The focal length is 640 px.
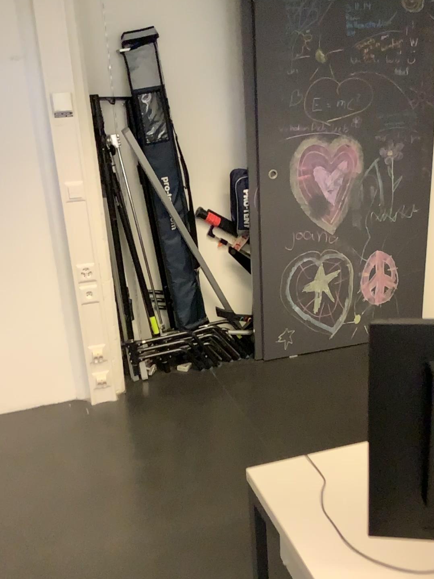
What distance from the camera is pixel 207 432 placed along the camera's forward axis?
9.73ft

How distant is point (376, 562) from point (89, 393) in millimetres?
2421

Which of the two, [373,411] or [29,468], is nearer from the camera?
[373,411]

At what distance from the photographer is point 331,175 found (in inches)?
136

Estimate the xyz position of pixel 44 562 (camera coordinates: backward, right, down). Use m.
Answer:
(-2.20, -0.60, 0.94)

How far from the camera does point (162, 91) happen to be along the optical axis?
329cm

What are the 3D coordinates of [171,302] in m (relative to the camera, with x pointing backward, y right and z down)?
(-3.58, -0.25, 0.07)

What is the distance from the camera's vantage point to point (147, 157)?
3.28 metres

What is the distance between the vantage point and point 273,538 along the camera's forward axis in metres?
1.65

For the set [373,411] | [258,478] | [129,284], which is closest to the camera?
[373,411]

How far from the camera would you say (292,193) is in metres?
3.39

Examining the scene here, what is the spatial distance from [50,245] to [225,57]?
135cm

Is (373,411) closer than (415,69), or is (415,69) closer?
(373,411)

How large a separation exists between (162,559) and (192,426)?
90 cm

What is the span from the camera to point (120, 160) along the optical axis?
3.24 metres

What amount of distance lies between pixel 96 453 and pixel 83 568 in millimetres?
719

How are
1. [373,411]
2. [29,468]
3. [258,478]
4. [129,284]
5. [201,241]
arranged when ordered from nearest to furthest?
[373,411] → [258,478] → [29,468] → [129,284] → [201,241]

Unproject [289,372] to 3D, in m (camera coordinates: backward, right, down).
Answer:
(-3.53, 0.40, 0.46)

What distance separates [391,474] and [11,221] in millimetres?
2470

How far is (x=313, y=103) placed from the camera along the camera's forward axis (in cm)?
330

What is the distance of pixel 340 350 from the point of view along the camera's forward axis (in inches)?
148

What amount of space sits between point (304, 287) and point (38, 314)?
1439 mm
